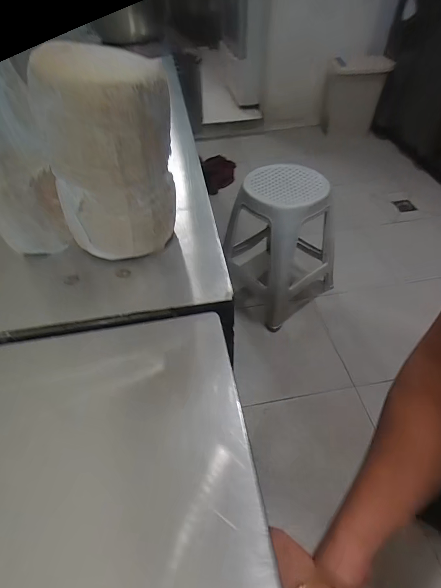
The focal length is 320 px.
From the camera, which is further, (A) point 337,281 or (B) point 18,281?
(A) point 337,281

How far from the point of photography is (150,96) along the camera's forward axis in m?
0.227

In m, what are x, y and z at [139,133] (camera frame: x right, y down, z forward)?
(-0.058, -0.115, 0.233)

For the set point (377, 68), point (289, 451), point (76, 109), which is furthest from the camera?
point (377, 68)

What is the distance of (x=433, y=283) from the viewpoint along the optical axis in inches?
51.90

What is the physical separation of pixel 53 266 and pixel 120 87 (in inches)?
7.10

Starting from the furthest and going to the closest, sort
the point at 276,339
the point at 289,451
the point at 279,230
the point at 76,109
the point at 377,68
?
the point at 377,68 > the point at 276,339 > the point at 279,230 > the point at 289,451 > the point at 76,109

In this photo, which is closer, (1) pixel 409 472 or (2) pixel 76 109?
(2) pixel 76 109

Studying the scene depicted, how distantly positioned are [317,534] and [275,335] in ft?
1.986

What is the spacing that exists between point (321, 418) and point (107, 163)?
94.7 cm

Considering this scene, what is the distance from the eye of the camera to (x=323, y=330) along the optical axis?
47.86 inches

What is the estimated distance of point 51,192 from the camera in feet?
0.946

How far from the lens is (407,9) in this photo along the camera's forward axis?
5.715 ft

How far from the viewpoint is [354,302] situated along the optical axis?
4.183 ft

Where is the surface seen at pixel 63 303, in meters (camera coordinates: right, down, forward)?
(-0.156, 0.009, 0.324)

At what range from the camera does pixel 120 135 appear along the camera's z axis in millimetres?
226

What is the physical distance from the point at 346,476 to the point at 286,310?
0.587m

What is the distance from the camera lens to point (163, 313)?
10.56 inches

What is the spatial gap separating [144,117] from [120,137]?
24mm

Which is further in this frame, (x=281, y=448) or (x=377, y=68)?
(x=377, y=68)

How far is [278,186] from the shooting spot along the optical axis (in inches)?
39.83

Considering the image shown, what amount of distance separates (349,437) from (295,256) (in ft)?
2.239

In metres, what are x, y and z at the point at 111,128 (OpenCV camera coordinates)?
(-0.074, -0.113, 0.221)
